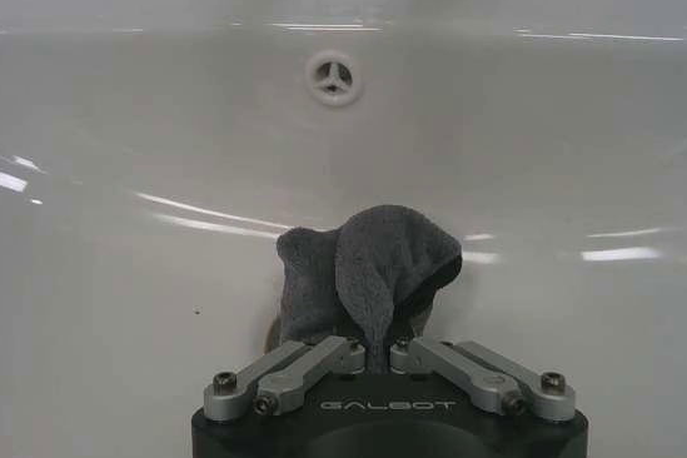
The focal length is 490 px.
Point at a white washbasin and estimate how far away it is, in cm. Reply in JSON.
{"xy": [554, 103], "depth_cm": 22.5}
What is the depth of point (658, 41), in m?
0.205
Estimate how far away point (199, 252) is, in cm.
28.5
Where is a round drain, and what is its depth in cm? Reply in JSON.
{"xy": [334, 84], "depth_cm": 23.9}
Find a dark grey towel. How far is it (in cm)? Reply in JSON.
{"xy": [371, 274], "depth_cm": 18.5}
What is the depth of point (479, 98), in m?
0.231
